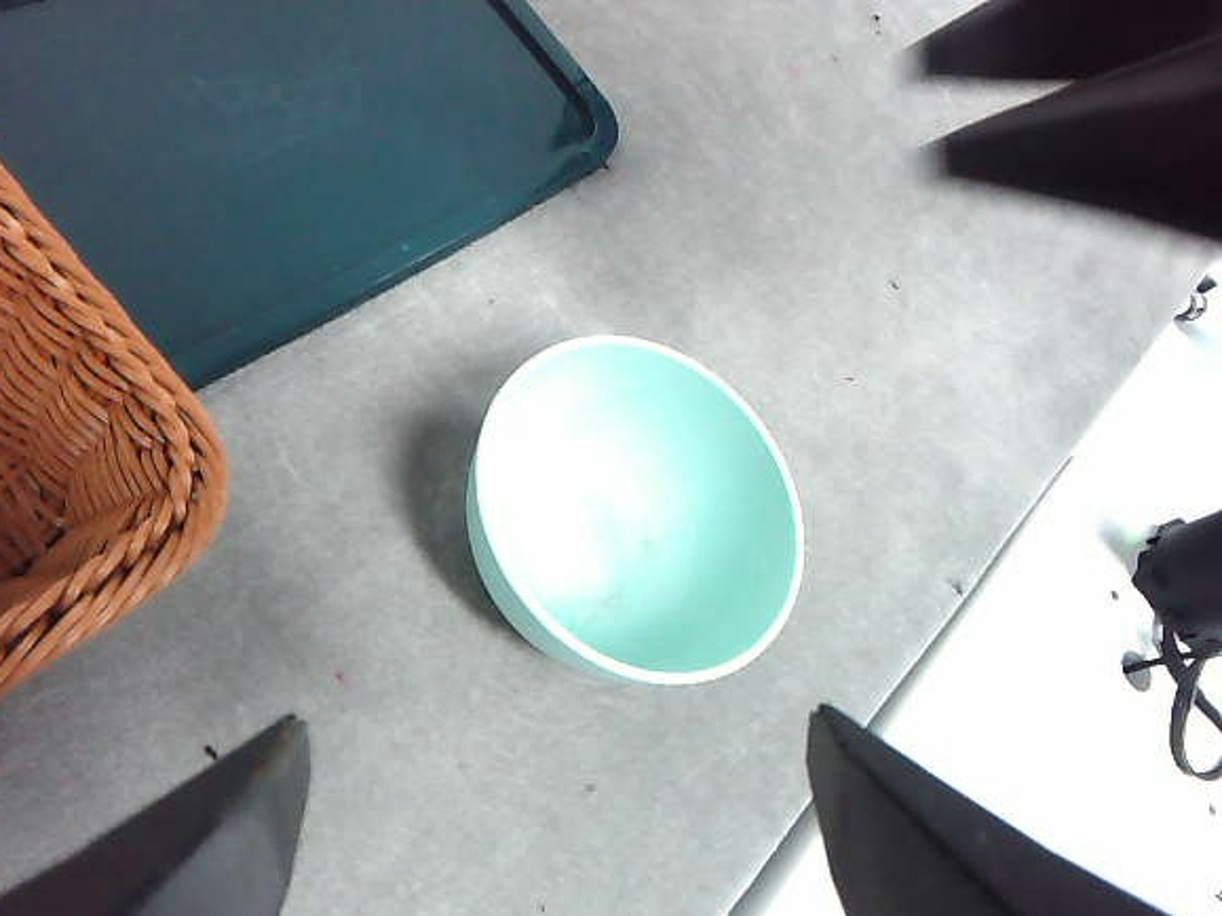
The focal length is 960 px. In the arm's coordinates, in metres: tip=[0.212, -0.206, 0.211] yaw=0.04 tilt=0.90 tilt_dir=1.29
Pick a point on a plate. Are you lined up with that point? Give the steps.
Plate: at (228, 148)
Spot straight below the gripper: (331, 890)
Error right in the image: about -0.066 m
Error up in the image: about 0.248 m
Image right, in the arm's axes = (cos(yaw), sin(yaw)) = (cos(0.04), sin(0.04)) = (0.999, 0.040)
Image up, in the arm's axes = (-sin(yaw), cos(yaw)) = (-0.040, 0.999)
Move = error right * image right + error up * image up = -0.066 * (0.999, 0.040) + 0.248 * (-0.040, 0.999) = (-0.076, 0.245) m
New position = tip + move = (0.212, -0.206) + (-0.076, 0.245) = (0.136, 0.039) m
Length of the move = sqrt((-0.076)^2 + 0.245^2) = 0.257 m
Lined up (within 0.02 m)? 0.257 >= 0.02, so no
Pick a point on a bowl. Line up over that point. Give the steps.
Bowl: at (638, 509)
Spot straight below the gripper: (331, 890)
Error right in the image: about 0.104 m
Error up in the image: about 0.142 m
Image right, in the arm's axes = (cos(yaw), sin(yaw)) = (cos(0.04), sin(0.04)) = (0.999, 0.040)
Image up, in the arm's axes = (-sin(yaw), cos(yaw)) = (-0.040, 0.999)
Move = error right * image right + error up * image up = 0.104 * (0.999, 0.040) + 0.142 * (-0.040, 0.999) = (0.098, 0.146) m
New position = tip + move = (0.212, -0.206) + (0.098, 0.146) = (0.310, -0.060) m
Length of the move = sqrt(0.098^2 + 0.146^2) = 0.176 m
Lined up before the move (within 0.02 m)? 0.176 >= 0.02, so no
